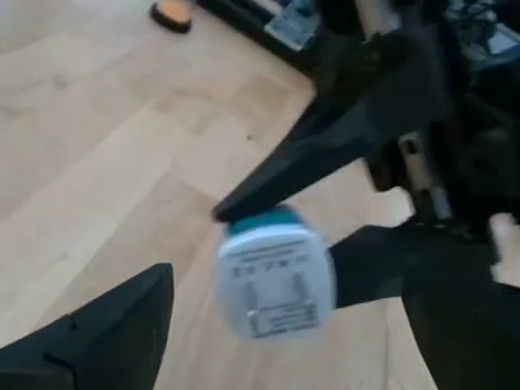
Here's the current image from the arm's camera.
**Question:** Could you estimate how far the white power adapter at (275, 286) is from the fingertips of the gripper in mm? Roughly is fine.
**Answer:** 5 millimetres

